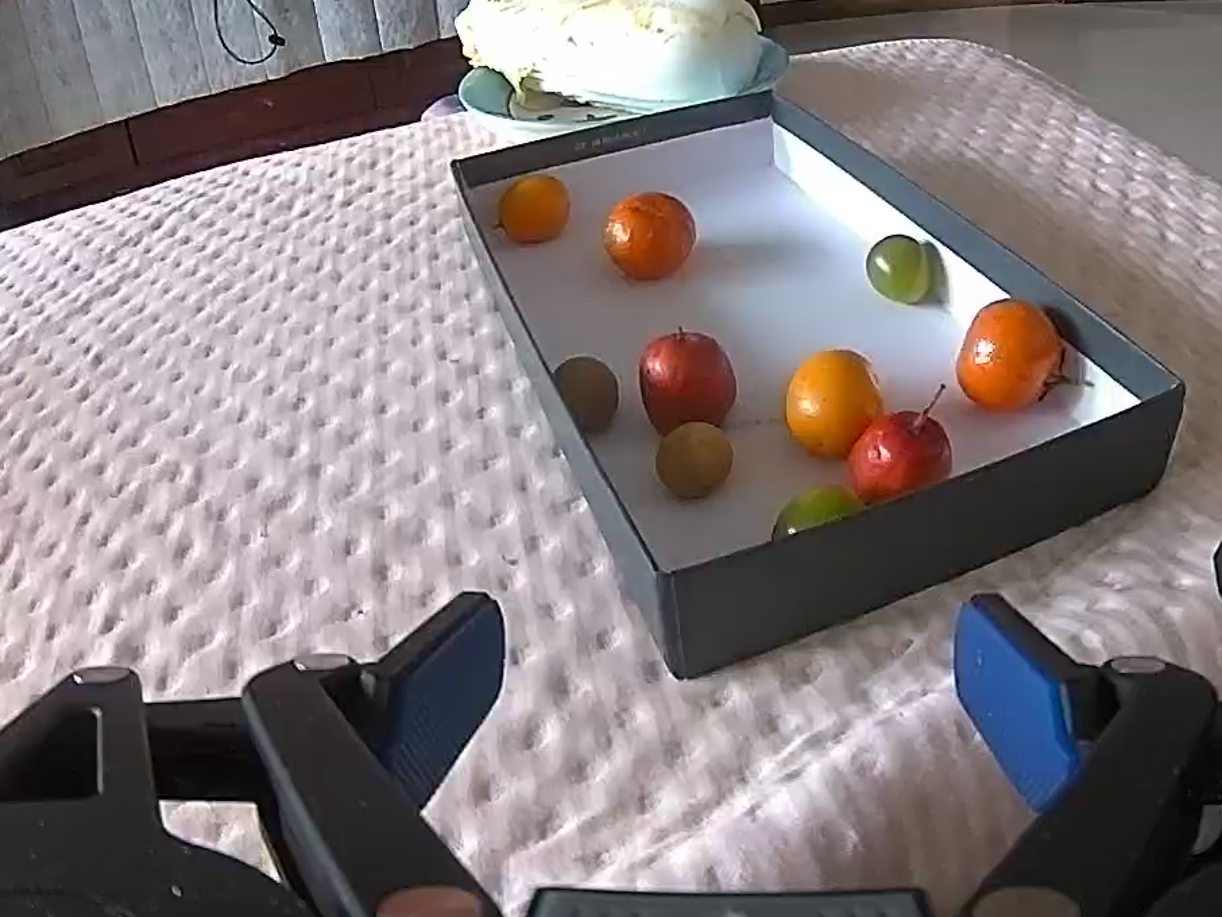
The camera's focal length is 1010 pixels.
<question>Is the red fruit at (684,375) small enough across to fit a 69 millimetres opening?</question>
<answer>Yes</answer>
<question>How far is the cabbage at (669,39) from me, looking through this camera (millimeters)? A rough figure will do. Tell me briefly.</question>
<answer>I'd estimate 547 millimetres.</answer>
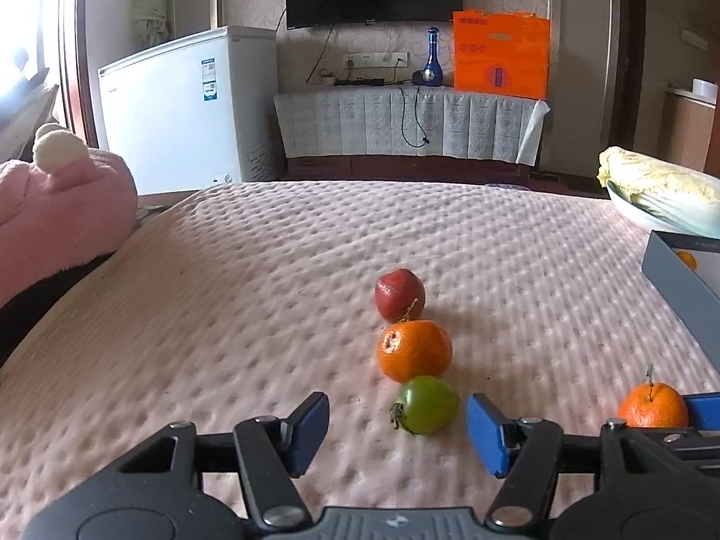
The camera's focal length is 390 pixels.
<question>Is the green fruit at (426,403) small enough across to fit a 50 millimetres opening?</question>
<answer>Yes</answer>
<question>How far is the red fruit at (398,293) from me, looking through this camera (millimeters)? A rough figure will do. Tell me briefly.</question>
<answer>I'd estimate 239 millimetres.</answer>
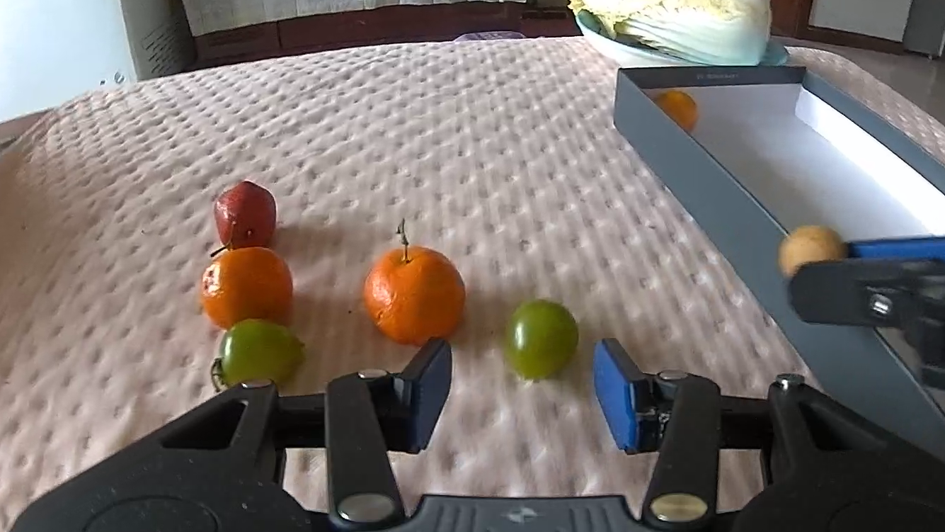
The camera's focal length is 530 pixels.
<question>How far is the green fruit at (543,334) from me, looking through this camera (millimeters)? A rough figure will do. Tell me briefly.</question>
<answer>I'd estimate 182 millimetres.</answer>
